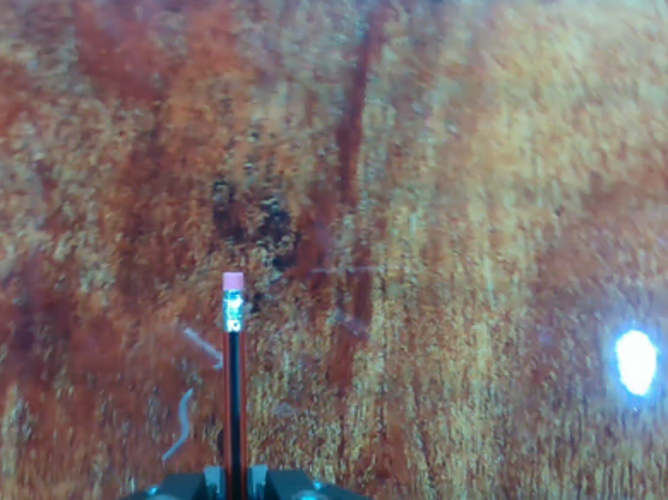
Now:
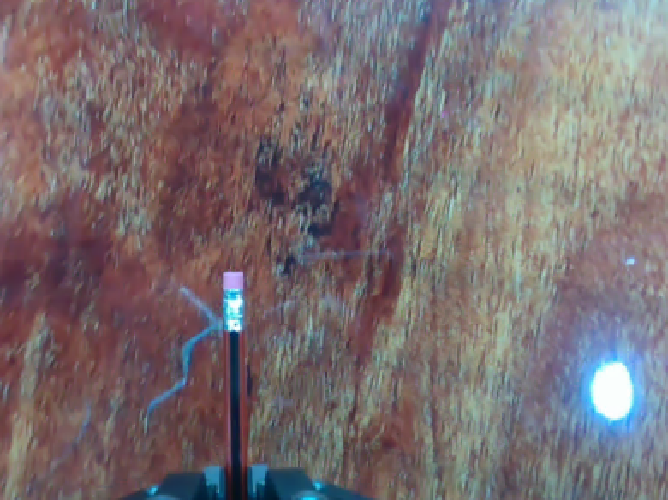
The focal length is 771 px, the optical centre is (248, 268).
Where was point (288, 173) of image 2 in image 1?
[245, 208]
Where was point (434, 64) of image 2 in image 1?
[378, 80]
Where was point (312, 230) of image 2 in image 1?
[276, 263]
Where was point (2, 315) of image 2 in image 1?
out of view
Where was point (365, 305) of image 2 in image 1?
[339, 333]
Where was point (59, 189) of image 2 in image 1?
[17, 254]
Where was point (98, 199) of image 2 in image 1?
[57, 259]
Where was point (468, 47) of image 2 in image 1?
[411, 59]
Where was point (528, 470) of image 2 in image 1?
[528, 483]
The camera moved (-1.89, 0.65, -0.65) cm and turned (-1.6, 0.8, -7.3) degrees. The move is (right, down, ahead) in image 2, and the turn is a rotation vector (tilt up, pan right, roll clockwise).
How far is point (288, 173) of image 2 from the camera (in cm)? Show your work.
Same point in image 1: (245, 208)
Lens distortion: small
Without the rotation = (245, 208) rotated by (1.6, -0.8, 7.3) degrees = (243, 186)
Shift in x = 243 - 288 = -45 px
Pixels from centre = 243 - 248 = -5 px
Depth = (focal length · move right - pixels from centre · move ahead) / shift = (771 · (-1.89) - (-5) · (-0.65)) / (-45) = (-1457.19 - 3.25) / (-45) = -1460.44 / (-45) = 32.5 cm
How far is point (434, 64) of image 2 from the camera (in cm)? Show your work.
Same point in image 1: (378, 80)
Lens distortion: small
Without the rotation = (378, 80) rotated by (1.6, -0.8, 7.3) degrees = (392, 75)
Shift in x = 392 - 434 = -42 px
Pixels from centre = 392 - 248 = 144 px
Depth = (focal length · move right - pixels from centre · move ahead) / shift = (771 · (-1.89) - 144 · (-0.65)) / (-42) = (-1457.19 - (-93.6)) / (-42) = -1363.59 / (-42) = 32.5 cm
